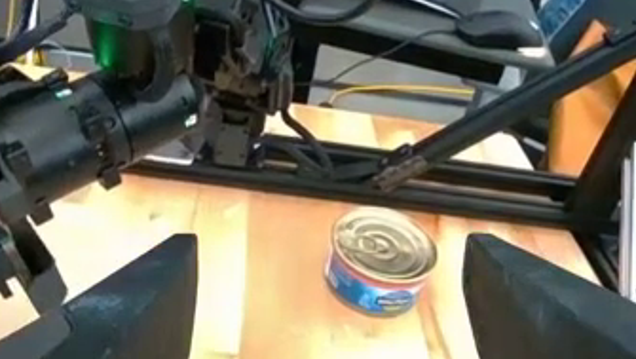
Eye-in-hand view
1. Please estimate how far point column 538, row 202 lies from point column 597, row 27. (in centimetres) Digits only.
69.9
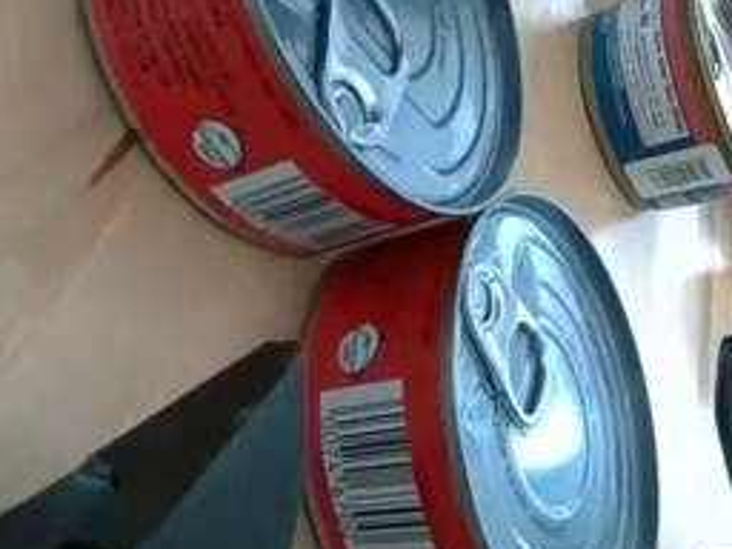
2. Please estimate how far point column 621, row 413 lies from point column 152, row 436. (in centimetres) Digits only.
14.0
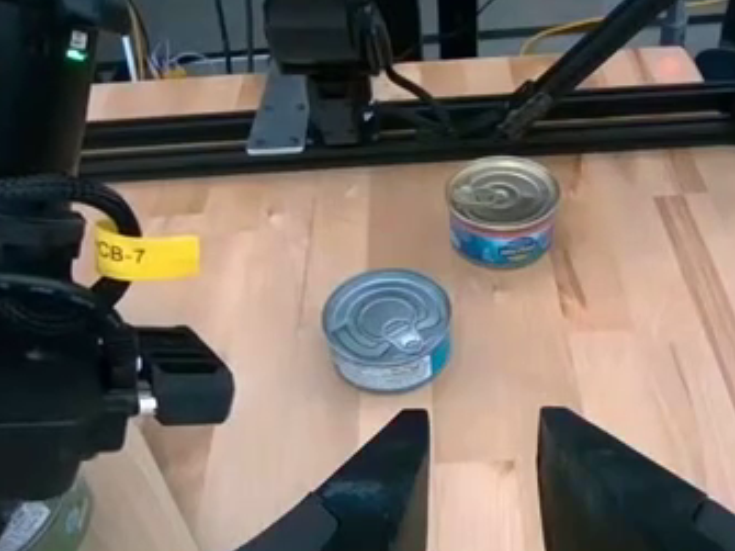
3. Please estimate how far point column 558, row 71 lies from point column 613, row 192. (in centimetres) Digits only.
10.8
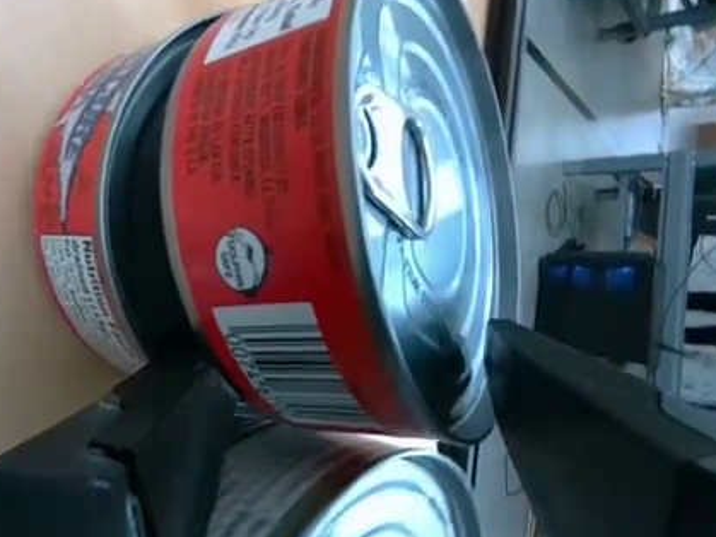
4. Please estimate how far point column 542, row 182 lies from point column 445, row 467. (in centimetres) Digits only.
274.3
